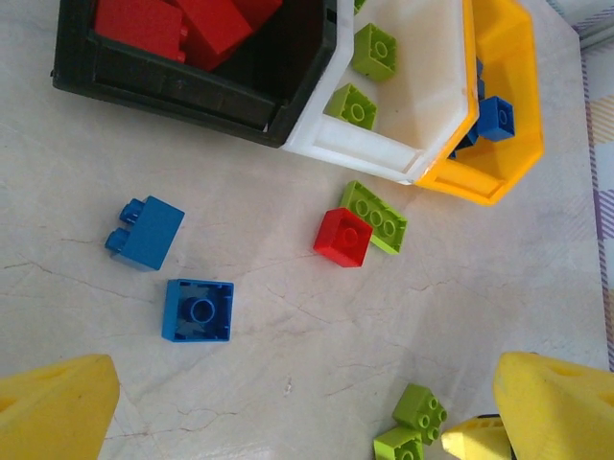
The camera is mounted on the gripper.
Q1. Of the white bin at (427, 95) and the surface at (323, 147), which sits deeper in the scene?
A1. the white bin at (427, 95)

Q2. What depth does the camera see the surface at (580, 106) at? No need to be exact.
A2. 63 cm

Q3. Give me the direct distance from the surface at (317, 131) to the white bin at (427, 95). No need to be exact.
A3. 11 cm

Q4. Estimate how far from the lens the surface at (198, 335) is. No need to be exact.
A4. 20 cm

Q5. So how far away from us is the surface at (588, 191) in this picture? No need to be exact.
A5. 61 cm

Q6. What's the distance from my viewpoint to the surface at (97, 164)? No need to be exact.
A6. 20 cm

